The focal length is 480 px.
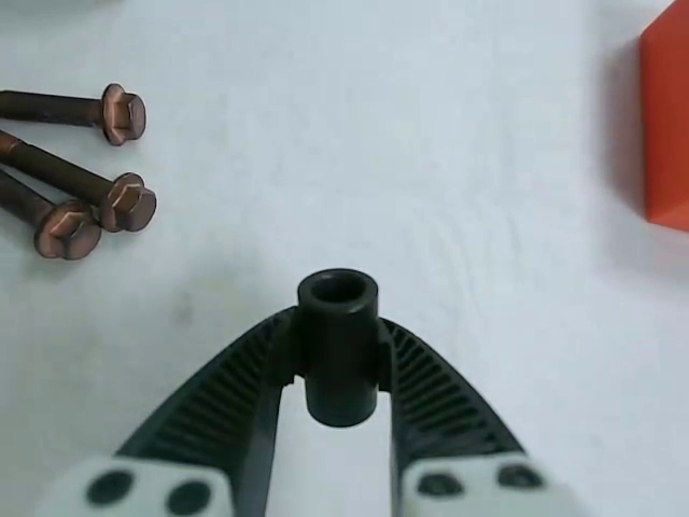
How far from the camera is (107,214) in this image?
155 mm

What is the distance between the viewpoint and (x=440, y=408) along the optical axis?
0.306ft

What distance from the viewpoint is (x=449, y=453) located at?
0.081m

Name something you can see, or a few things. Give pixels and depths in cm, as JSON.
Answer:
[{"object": "black sleeve", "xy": [339, 345], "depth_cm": 11.8}]

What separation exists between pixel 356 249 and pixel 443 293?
3.6cm

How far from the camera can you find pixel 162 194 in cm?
17.4

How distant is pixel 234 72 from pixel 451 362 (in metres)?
0.140

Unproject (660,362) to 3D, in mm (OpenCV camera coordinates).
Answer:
(118, 40, 187)

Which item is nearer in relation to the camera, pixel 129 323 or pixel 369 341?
pixel 369 341

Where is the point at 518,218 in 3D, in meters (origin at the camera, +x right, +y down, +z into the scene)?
(0.066, -0.016, 0.195)

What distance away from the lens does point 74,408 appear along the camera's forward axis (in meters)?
0.150

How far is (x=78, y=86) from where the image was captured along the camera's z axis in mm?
180

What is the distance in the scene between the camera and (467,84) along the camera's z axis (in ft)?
0.689

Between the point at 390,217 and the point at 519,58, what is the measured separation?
0.330 ft

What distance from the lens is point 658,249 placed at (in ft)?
0.664

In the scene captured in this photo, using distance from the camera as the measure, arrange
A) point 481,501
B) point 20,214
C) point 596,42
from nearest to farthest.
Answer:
point 481,501 < point 20,214 < point 596,42

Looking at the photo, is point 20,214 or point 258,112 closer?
point 20,214

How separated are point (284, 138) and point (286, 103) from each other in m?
0.015
